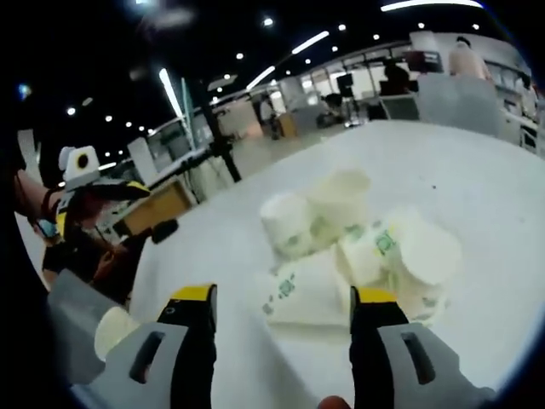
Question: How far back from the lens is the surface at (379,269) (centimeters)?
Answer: 12.3 centimeters.

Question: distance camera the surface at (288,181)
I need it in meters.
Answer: 0.451 meters.

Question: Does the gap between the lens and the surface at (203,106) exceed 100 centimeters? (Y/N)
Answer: N.

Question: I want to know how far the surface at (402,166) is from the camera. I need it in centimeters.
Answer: 33.2 centimeters.

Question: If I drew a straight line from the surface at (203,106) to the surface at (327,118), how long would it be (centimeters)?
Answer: 507.1 centimeters.

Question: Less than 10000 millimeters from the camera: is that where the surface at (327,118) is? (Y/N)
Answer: Y.

